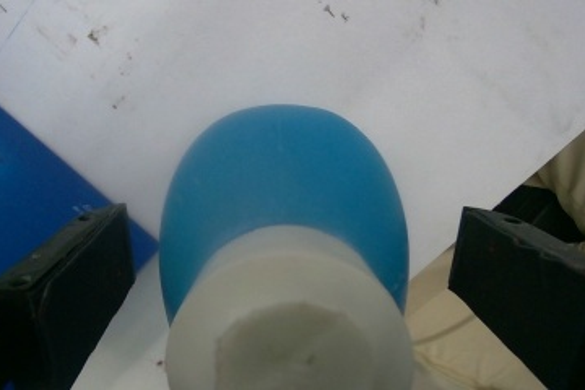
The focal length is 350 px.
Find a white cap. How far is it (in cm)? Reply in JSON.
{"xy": [290, 324], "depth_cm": 3.5}
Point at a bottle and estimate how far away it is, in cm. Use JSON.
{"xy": [285, 238], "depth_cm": 4.7}
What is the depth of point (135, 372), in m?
0.268
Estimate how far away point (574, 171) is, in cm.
37.5
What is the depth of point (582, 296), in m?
0.062
